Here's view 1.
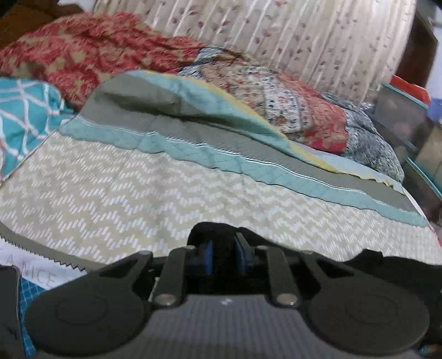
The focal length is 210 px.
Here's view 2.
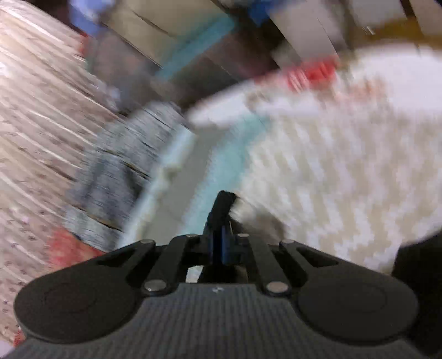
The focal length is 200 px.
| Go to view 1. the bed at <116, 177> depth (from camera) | 31.9 centimeters |
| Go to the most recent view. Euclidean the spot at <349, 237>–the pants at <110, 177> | 60.8 centimeters |
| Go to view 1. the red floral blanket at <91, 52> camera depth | 44.4 centimeters |
